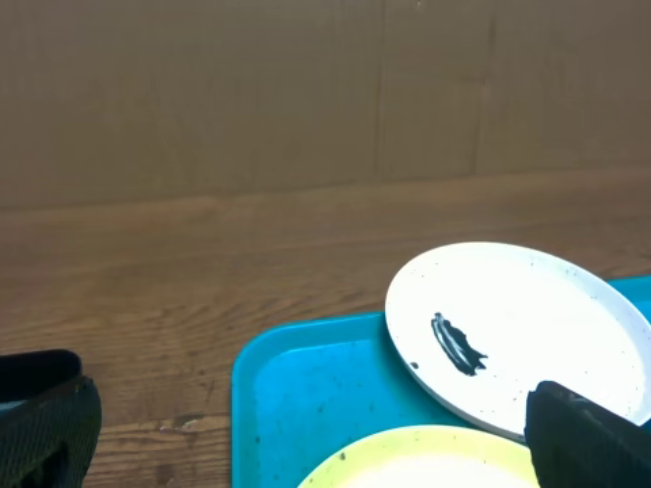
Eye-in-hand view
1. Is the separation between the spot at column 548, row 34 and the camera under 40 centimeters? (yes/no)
No
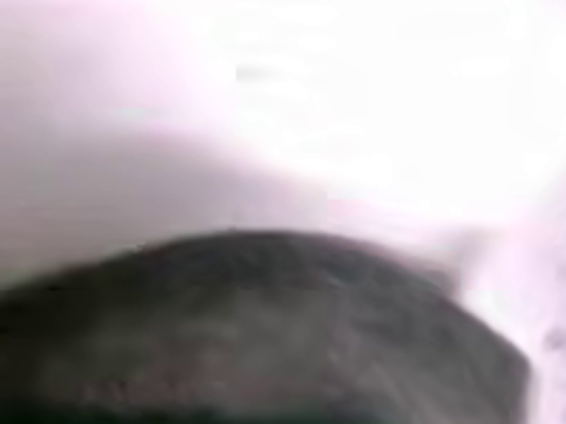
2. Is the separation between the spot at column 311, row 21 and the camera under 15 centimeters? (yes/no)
Yes
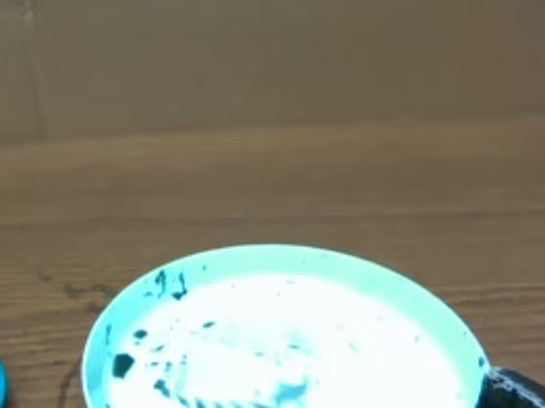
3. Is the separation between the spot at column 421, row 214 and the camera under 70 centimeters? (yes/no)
Yes
